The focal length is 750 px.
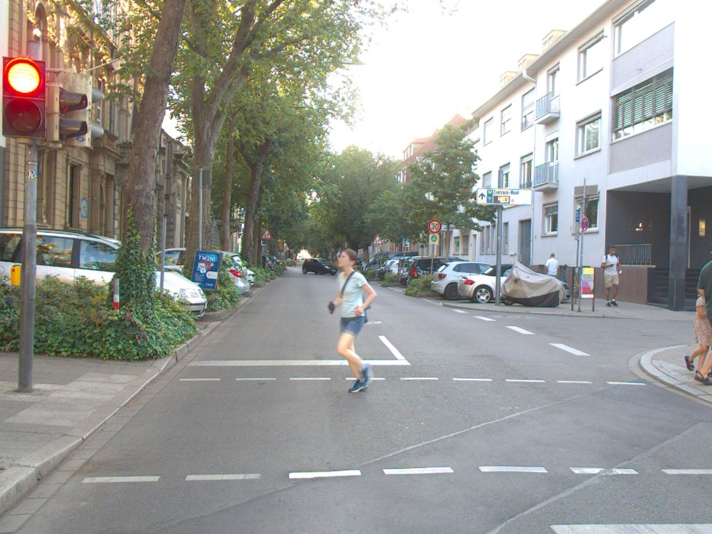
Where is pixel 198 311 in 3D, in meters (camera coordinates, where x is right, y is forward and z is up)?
(-3.11, 14.92, -0.83)

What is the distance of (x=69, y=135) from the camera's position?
7860 mm

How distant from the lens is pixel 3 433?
6.09m

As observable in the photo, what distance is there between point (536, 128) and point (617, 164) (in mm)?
10015

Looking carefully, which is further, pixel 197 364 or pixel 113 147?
pixel 113 147

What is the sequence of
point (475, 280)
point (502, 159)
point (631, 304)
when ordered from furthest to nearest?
point (502, 159) > point (475, 280) > point (631, 304)

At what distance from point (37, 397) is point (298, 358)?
4.09 meters

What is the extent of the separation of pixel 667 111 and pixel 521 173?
1593 centimetres

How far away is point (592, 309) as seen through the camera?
21.9m

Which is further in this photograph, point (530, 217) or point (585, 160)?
point (530, 217)

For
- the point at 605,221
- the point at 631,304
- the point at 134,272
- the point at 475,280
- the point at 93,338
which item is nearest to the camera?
the point at 93,338

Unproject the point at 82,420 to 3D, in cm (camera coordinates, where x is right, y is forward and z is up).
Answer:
(-240, 670, -128)

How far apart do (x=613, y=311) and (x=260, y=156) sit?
788 inches

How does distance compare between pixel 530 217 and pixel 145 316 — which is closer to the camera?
pixel 145 316

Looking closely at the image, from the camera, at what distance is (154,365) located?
389 inches

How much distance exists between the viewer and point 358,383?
340 inches

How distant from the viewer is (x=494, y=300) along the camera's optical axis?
26888 mm

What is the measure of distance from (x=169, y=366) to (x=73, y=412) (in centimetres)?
309

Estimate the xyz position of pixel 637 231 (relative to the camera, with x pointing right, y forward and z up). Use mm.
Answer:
(10815, 28196, 1311)

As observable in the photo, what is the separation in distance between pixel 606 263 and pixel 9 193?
1826 centimetres

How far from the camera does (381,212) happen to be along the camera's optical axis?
175 ft

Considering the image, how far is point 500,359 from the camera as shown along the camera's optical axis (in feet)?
36.6

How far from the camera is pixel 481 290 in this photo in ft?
84.9
